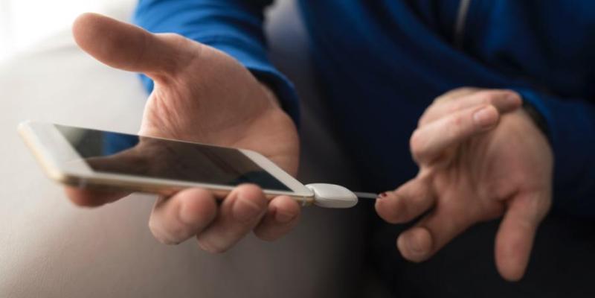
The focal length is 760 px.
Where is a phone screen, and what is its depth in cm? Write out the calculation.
Pixel: (166, 158)
Edge pixels: (57, 129), (289, 189)
Apparent span = √((289 - 57)² + (189 - 129)²) = 240 px
Physical span ≈ 10.3 cm
Distance from the camera = focal length · physical span / apparent span = 760 · 10.3 / 240 = 32.6 cm
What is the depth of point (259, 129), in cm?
40.6
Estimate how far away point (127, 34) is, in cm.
34.5
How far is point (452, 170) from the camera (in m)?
0.460
